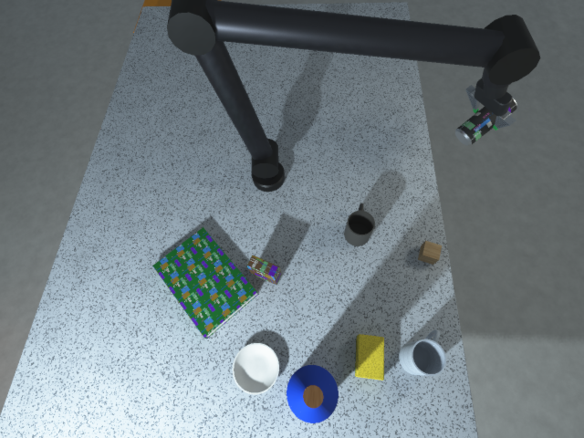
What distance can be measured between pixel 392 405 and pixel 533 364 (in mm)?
1286

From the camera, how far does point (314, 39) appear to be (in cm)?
54.0

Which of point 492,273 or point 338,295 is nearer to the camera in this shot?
point 338,295

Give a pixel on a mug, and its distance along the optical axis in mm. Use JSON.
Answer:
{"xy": [359, 226], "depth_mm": 927}

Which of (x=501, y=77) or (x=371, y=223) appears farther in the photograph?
(x=371, y=223)

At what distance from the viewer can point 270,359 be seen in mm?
792

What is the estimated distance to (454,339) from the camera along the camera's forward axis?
79.9 centimetres

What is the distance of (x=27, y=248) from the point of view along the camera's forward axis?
1953 mm

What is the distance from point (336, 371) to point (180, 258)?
19.33 inches

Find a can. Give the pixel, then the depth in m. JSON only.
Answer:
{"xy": [479, 125], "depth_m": 0.778}

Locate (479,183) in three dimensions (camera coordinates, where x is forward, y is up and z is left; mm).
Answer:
(2004, 213, -1139)

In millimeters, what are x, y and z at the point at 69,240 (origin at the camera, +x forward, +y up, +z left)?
(952, -62, 641)

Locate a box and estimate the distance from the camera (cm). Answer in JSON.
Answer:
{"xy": [265, 269], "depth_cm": 80.7}

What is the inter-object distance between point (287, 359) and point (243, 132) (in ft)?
1.81

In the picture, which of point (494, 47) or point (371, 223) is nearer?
point (494, 47)

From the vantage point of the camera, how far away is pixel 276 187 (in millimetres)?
974

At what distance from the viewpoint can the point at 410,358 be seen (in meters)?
0.70

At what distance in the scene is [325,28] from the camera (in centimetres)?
53.0

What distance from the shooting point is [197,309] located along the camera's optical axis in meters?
0.83

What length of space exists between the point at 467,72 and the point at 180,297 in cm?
252.1

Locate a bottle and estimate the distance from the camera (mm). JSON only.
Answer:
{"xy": [312, 393], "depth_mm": 489}
